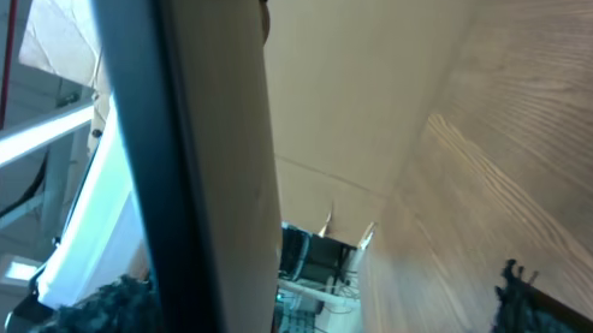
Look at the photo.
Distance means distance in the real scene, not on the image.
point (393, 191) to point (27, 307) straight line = 70.1 centimeters
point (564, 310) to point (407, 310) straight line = 57.3 centimeters
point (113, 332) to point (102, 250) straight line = 20.1 centimeters
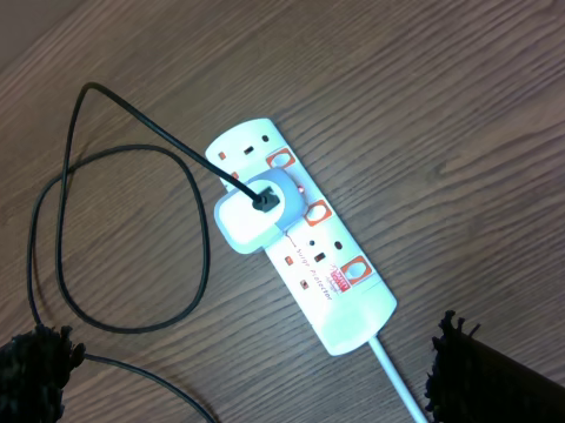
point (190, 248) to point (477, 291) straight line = 24.3 centimeters
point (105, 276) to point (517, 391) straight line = 37.5 centimeters
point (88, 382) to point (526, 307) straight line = 39.0 centimeters
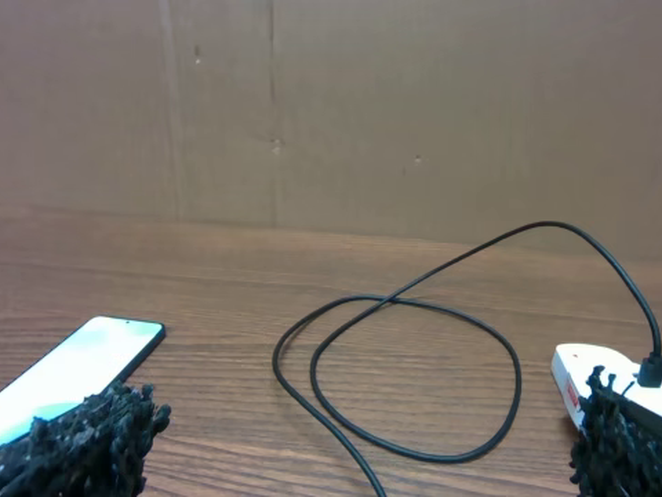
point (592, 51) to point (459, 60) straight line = 15.5 centimeters
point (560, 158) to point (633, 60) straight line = 13.6 centimeters
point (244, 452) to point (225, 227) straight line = 40.4 centimeters
